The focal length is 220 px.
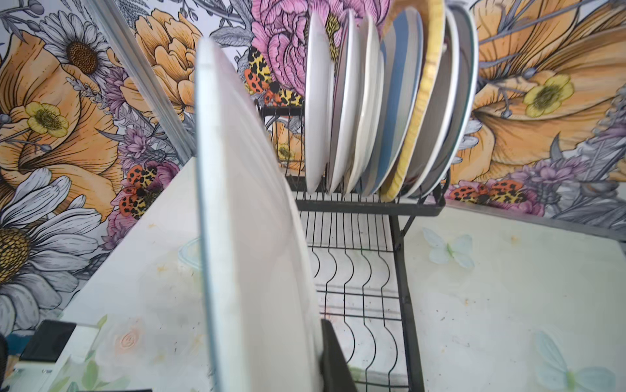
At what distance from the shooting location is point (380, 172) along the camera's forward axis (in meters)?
0.233

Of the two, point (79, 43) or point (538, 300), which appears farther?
point (79, 43)

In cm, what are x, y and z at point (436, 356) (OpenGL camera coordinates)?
(22.4, -23.9, -37.6)

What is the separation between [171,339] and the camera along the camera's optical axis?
1.373ft

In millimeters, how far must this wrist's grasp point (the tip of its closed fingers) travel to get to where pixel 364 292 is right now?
361

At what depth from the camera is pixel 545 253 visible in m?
0.464

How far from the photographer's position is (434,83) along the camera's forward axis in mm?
190

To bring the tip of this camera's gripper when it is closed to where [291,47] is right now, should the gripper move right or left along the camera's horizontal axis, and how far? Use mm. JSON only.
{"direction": "left", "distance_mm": 29}

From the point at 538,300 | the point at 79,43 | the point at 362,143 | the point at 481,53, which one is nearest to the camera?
the point at 362,143

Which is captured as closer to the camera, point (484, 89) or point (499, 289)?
point (484, 89)

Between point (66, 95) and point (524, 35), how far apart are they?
2.688ft

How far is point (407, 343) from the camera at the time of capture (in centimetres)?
35.7

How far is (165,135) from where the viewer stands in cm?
67.8

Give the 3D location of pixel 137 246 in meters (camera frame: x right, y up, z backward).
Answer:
(-0.417, -0.089, -0.541)

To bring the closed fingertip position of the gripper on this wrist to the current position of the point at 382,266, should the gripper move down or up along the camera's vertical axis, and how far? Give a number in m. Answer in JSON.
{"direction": "down", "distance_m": 0.061}

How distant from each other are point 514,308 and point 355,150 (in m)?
0.454

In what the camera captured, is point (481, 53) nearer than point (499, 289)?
Yes

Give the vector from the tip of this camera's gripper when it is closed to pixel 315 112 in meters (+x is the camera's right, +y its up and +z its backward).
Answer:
(0.010, 0.139, -0.123)

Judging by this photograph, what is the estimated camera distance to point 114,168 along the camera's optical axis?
21.96 inches

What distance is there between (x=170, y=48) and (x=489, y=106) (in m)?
0.684

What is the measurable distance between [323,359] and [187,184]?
687 mm

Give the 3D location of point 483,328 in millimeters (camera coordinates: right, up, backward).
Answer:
(319, -203, -395)

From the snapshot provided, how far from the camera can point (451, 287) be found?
43.8 cm

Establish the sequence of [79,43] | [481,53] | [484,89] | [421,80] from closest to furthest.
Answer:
[421,80]
[481,53]
[484,89]
[79,43]

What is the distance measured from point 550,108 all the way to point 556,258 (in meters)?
0.291

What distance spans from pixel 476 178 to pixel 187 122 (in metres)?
0.804

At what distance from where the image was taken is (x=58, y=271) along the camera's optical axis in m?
0.485
